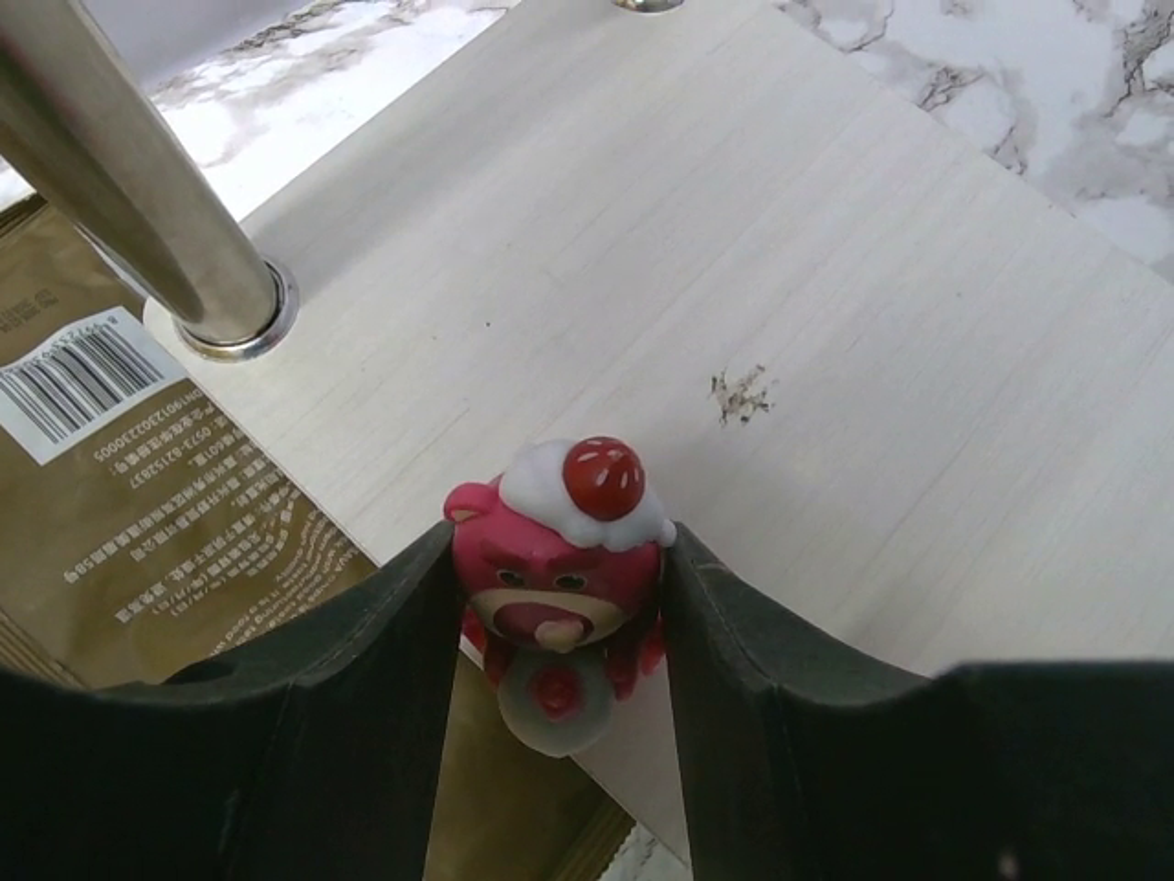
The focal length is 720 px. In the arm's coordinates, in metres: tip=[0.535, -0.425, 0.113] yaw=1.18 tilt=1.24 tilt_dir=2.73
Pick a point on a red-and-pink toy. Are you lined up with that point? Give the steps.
Red-and-pink toy: pixel (560, 540)
Going straight down, the gripper lands at: (561, 539)
Error right in the image ~ 0.000 m
Error up in the image ~ -0.006 m
Image right, in the arm's axes = (cos(yaw), sin(yaw)) = (cos(1.18), sin(1.18)) = (0.381, 0.925)
Image up, in the arm's axes = (-sin(yaw), cos(yaw)) = (-0.925, 0.381)
Move = error right * image right + error up * image up = 0.000 * (0.381, 0.925) + (-0.006) * (-0.925, 0.381) = (0.006, -0.002) m
Target = tip + move = (0.535, -0.425) + (0.006, -0.002) = (0.541, -0.427) m
Distance to move = sqrt(0.006**2 + (-0.002)**2) = 0.006 m
Lined up (within 0.02 m)? 0.006 < 0.02, so yes
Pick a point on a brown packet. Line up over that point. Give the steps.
Brown packet: pixel (160, 546)
Going straight down, the gripper lands at: (561, 539)
Error right in the image ~ -0.115 m
Error up in the image ~ 0.011 m
Image right, in the arm's axes = (cos(yaw), sin(yaw)) = (cos(1.18), sin(1.18)) = (0.381, 0.925)
Image up, in the arm's axes = (-sin(yaw), cos(yaw)) = (-0.925, 0.381)
Move = error right * image right + error up * image up = -0.115 * (0.381, 0.925) + 0.011 * (-0.925, 0.381) = (-0.054, -0.102) m
Target = tip + move = (0.535, -0.425) + (-0.054, -0.102) = (0.481, -0.527) m
Distance to move = sqrt((-0.054)**2 + (-0.102)**2) = 0.115 m
Already lined up (within 0.02 m)? 0.115 >= 0.02, so no
